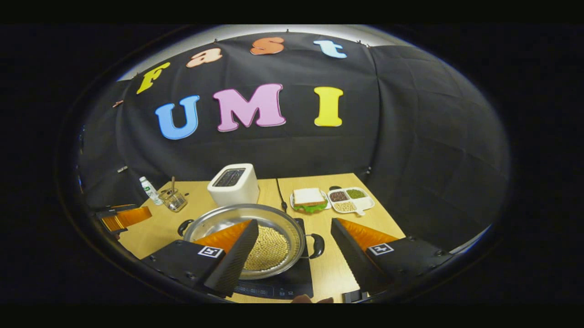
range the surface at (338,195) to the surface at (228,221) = 0.40 m
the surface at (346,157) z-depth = 0.72 m
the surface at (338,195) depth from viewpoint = 0.50 m
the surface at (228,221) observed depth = 0.33 m
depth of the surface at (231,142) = 0.61 m
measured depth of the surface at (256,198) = 0.50 m
